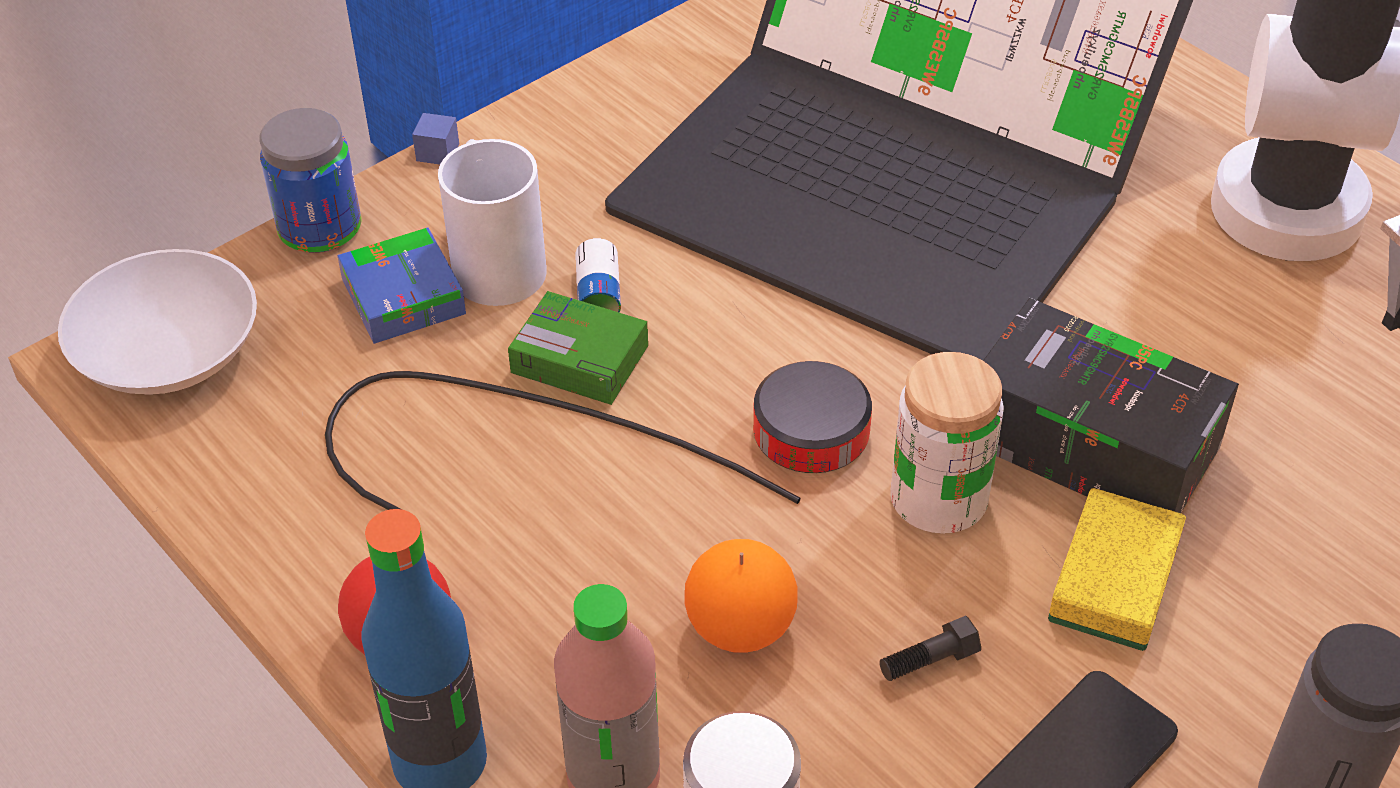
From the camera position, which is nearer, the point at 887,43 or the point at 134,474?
the point at 134,474

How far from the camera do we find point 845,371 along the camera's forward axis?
137.5cm

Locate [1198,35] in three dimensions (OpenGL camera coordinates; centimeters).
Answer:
(76.0, 54.7, -288.6)

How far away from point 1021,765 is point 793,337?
1.324 ft

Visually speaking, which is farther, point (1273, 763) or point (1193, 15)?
point (1193, 15)

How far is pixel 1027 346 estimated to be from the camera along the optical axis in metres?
1.343

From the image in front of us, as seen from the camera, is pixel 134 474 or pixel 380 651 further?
pixel 134 474

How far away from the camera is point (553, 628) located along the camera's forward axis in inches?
49.83

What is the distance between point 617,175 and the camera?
1.577 metres

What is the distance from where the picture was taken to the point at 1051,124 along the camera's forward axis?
155.5 centimetres

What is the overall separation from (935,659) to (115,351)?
2.179 feet

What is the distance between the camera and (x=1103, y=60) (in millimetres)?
1526

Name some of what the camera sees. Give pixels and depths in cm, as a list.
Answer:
- can (812, 416): 134.5 cm
- bowl (158, 321): 145.9 cm

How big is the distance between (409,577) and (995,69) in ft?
2.501

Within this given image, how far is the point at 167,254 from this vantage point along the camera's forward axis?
146.2cm

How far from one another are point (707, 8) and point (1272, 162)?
0.538 m

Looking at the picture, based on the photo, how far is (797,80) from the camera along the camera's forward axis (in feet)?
5.384

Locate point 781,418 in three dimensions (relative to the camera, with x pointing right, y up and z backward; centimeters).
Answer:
(5.8, -1.7, -134.4)
